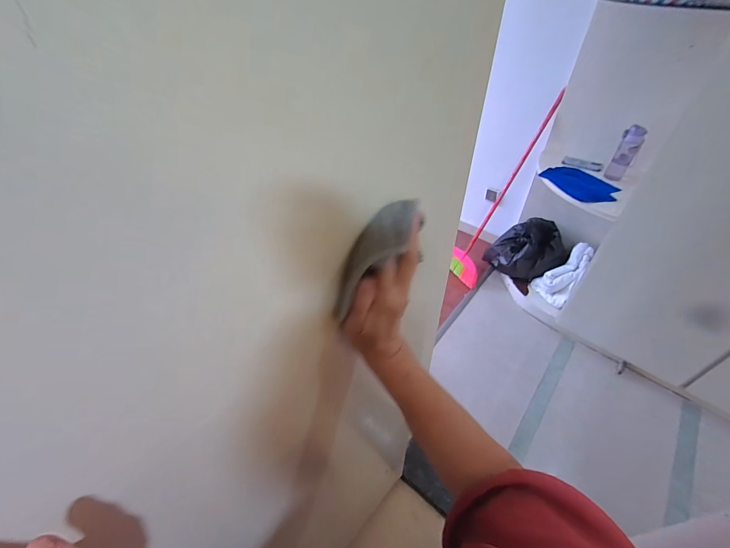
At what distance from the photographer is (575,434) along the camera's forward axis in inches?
56.74

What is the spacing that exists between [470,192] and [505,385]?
1.262m

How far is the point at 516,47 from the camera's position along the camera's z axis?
1.530m

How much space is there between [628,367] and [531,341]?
435 millimetres

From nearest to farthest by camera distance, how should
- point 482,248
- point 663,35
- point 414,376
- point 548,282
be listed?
point 414,376 < point 663,35 < point 548,282 < point 482,248

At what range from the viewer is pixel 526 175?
6.044 feet

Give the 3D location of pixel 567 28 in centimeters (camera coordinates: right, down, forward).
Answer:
(84.9, -102.8, 136.1)

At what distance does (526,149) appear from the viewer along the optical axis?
5.525 feet

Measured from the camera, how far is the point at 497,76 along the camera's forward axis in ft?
5.480

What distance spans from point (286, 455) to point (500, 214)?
205.1cm

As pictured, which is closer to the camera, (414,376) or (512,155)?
(414,376)

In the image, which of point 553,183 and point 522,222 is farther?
point 522,222

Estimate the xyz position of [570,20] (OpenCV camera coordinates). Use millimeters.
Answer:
(850, -1048, 1343)

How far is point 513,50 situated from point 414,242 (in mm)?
1723

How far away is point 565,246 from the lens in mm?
1815

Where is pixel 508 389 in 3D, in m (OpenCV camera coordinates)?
(0.650, 0.522, 1.473)

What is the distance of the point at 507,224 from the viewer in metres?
2.061

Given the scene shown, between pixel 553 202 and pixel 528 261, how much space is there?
34.4 centimetres

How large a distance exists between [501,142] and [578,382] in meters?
1.298

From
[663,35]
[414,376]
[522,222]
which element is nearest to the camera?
[414,376]

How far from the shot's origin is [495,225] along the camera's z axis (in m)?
2.151

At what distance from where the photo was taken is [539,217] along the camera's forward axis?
1852mm
